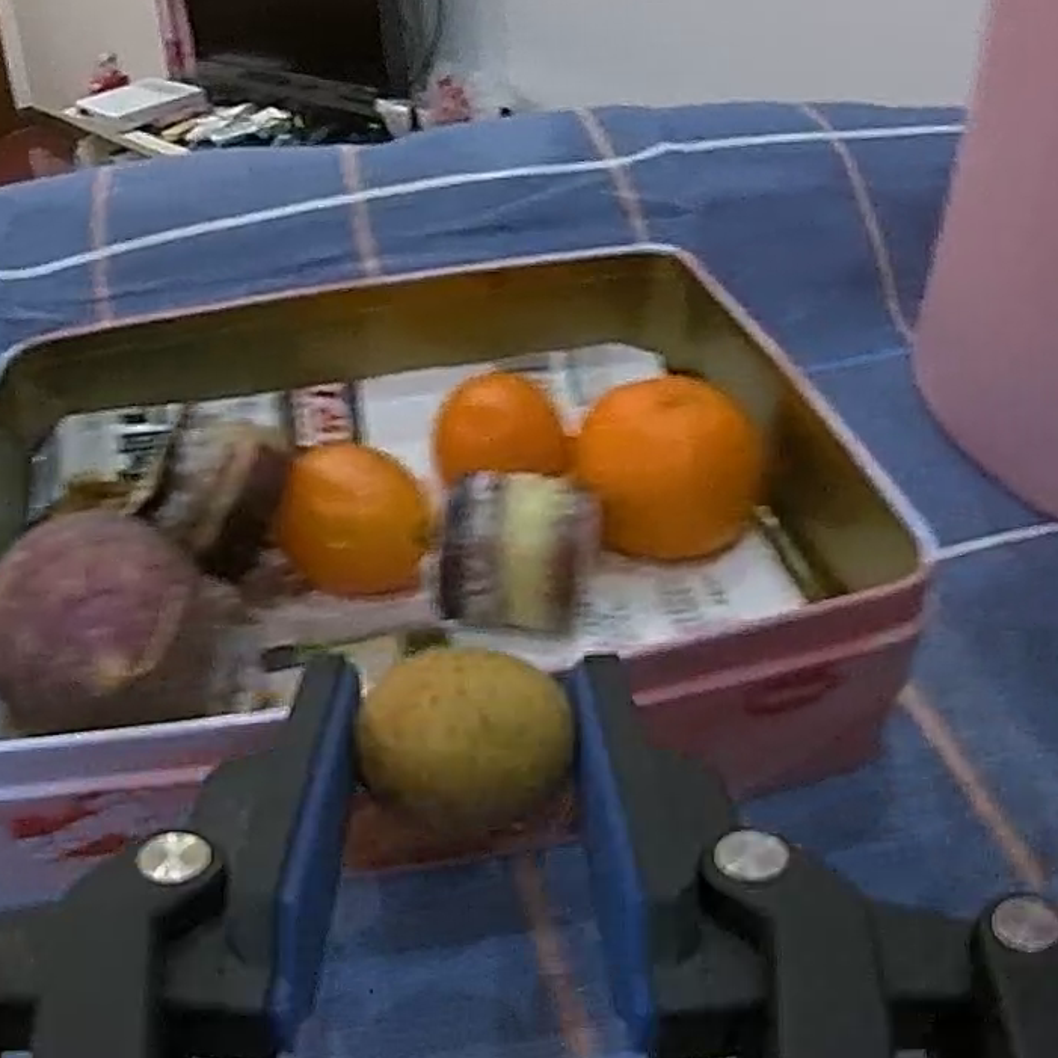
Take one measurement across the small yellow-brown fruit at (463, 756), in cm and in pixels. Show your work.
True size ≈ 2.4 cm
Opposite edges: (454, 843), (476, 646)
Apparent size = √((476 − 454)² + (843 − 646)²) = 198 px
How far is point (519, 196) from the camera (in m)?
0.297
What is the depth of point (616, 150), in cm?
30.8
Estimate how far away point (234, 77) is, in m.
1.831
